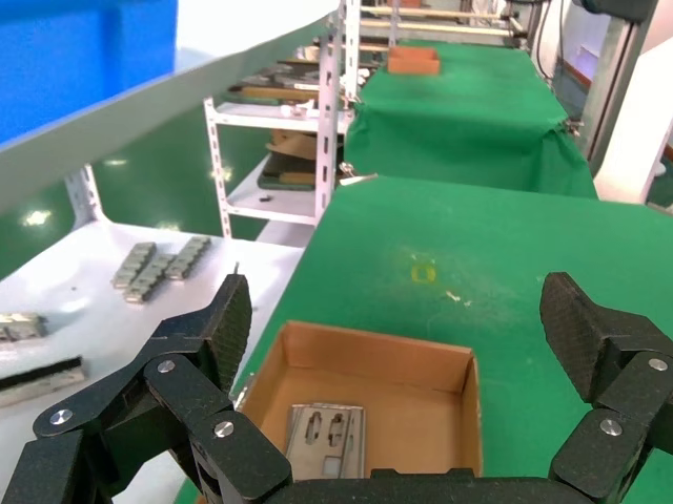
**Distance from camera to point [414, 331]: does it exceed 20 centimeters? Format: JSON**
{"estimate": true}

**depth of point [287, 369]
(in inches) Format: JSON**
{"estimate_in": 17.8}

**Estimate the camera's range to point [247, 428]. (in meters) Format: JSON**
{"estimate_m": 0.087}

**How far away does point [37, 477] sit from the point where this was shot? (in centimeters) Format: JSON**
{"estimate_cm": 8.1}

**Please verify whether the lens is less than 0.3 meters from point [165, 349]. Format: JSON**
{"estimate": true}

